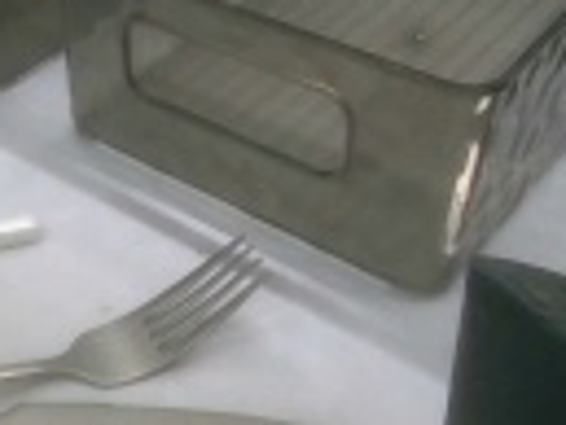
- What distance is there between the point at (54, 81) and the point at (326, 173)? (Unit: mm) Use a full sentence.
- The distance from the point at (54, 81) to the point at (326, 173) is 143 mm.
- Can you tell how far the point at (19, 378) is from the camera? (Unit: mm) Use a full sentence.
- The picture puts the point at (19, 378) at a depth of 265 mm.
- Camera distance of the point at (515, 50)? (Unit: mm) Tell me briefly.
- The depth of the point at (515, 50) is 411 mm.
